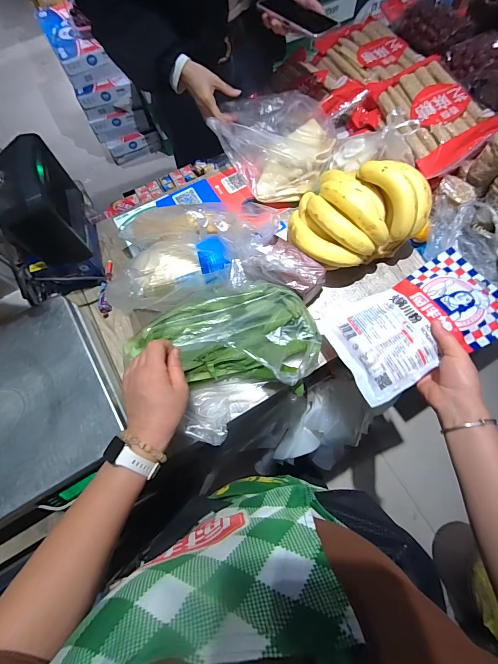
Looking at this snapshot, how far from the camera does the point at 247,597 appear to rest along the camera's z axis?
0.232 m

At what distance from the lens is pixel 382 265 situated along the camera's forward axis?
2.093ft

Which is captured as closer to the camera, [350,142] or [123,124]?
[350,142]

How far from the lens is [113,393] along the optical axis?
0.521 metres

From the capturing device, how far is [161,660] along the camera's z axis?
0.203 m

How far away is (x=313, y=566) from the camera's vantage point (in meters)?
0.242

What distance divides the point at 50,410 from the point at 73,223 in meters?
0.302

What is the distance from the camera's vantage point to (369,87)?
696 millimetres

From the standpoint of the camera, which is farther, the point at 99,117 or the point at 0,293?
the point at 99,117

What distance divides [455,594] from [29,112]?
10.160 ft

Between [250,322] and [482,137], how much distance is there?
601 millimetres

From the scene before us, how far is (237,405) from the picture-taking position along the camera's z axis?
571 mm

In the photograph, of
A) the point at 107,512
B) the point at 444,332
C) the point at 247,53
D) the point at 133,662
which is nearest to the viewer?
the point at 133,662

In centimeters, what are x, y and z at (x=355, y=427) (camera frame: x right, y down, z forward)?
(23.5, 20.8, 74.1)

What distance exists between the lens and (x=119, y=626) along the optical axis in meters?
0.234

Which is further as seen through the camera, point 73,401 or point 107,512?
point 73,401

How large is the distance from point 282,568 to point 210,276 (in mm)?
419

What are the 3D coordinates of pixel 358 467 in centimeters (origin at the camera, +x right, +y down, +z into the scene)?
(42.7, 52.3, 132.2)

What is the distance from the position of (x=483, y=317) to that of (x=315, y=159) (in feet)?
1.350

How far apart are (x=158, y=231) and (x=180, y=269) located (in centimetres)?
6.8

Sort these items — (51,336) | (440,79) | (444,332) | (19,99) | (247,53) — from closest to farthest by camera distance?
1. (444,332)
2. (51,336)
3. (440,79)
4. (247,53)
5. (19,99)

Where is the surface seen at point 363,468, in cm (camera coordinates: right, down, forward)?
(44.9, 52.6, 132.3)

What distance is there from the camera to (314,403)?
0.754m
